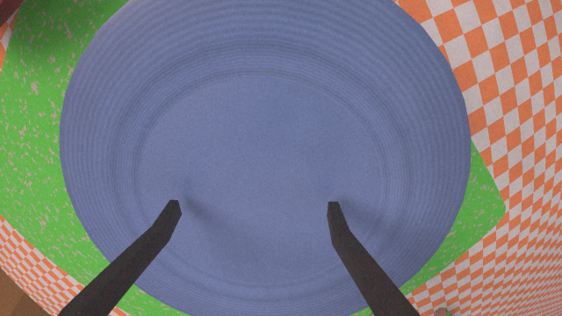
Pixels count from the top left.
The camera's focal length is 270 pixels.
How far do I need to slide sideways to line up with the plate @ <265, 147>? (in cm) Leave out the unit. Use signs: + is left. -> -0.7
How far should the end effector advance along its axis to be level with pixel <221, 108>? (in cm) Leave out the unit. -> 0.9
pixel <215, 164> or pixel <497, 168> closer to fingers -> pixel <215, 164>
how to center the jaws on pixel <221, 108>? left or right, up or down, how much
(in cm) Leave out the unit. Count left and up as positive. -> (+1.1, +4.7)
